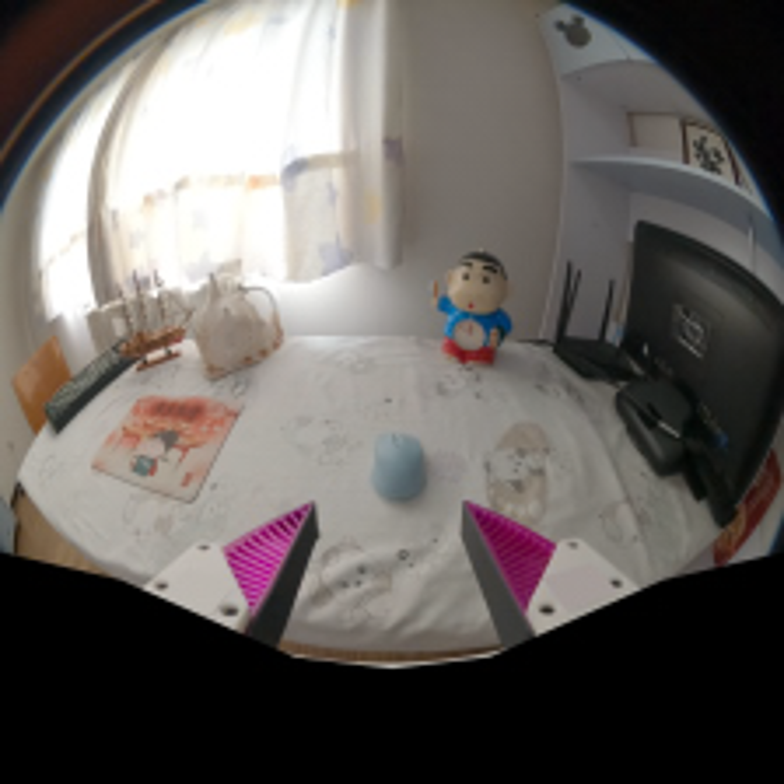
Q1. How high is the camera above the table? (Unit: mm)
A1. ~299 mm

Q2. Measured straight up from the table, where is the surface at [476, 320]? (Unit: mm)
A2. ~97 mm

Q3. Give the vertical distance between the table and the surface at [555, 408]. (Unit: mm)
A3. ~0 mm

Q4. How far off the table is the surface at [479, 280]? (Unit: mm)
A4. ~175 mm

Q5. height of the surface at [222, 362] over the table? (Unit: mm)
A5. ~31 mm

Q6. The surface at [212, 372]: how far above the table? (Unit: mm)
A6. ~15 mm

